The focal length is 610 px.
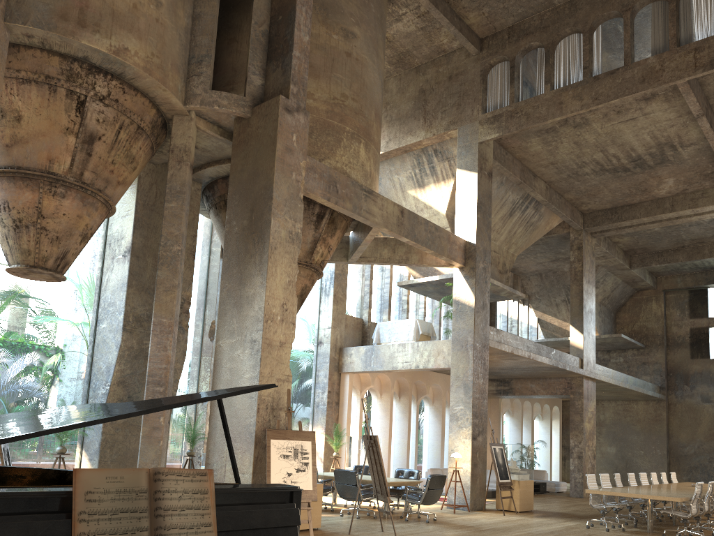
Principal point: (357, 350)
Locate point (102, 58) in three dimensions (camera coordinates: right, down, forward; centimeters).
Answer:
(-342, -392, 824)

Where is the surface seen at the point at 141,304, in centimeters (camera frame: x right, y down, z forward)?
(-389, -84, 1109)

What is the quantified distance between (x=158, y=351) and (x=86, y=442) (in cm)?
323

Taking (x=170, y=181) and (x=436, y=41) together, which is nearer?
(x=170, y=181)

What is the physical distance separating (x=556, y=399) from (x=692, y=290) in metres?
7.47

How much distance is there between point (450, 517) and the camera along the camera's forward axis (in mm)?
12383

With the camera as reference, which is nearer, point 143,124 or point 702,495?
point 143,124

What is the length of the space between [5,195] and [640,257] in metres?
22.8

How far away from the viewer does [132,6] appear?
8.40 m

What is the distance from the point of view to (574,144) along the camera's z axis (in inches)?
629

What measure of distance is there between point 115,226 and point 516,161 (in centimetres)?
1084

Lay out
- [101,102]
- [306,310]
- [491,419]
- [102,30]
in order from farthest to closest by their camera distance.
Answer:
[306,310] > [491,419] > [101,102] > [102,30]

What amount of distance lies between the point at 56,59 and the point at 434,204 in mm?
10988

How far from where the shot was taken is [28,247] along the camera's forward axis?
8829mm

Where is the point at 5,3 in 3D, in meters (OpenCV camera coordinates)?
(-4.37, -4.31, 7.61)

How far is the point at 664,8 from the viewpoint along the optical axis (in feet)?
42.0

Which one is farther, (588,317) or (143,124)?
(588,317)

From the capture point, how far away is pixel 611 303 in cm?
2744

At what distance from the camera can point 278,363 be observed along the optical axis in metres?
8.81

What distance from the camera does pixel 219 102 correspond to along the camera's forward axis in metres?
9.36

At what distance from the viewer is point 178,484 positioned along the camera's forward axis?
1.62 metres

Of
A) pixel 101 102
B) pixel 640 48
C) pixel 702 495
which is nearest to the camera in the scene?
pixel 101 102

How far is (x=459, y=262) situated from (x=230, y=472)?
8177mm
